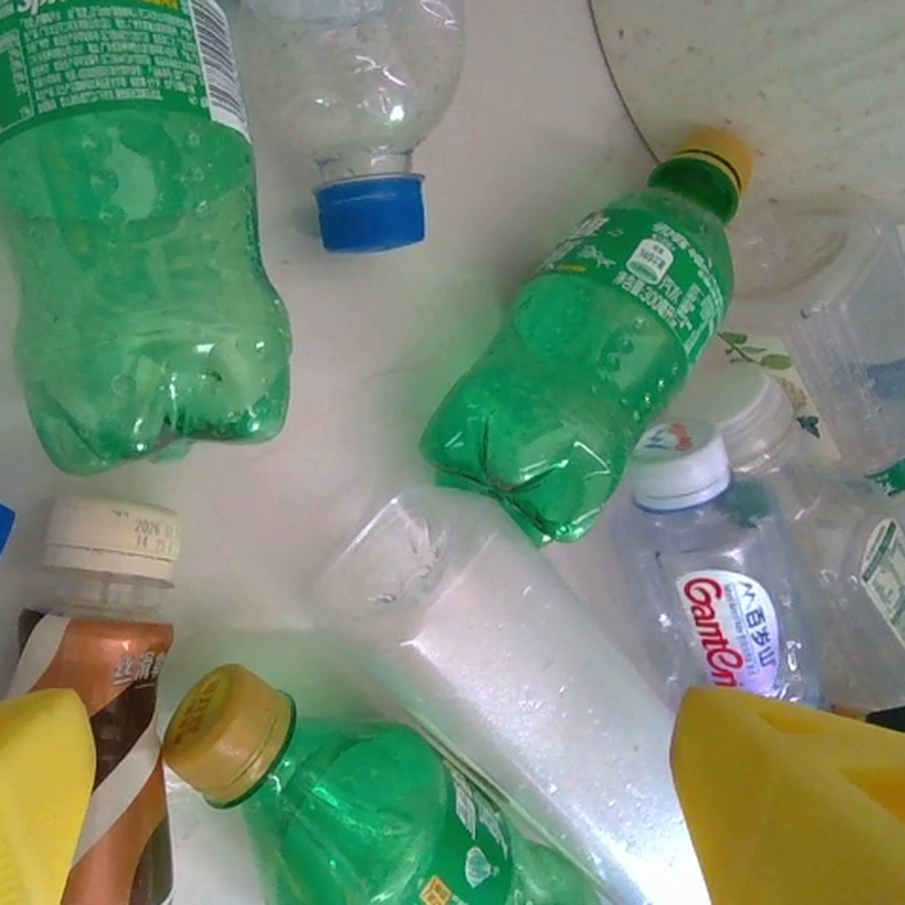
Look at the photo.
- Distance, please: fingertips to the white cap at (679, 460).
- 0.188 meters
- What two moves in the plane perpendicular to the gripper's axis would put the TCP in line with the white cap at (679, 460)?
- 0.102 meters right / 0.038 meters down
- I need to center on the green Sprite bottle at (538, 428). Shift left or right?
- right
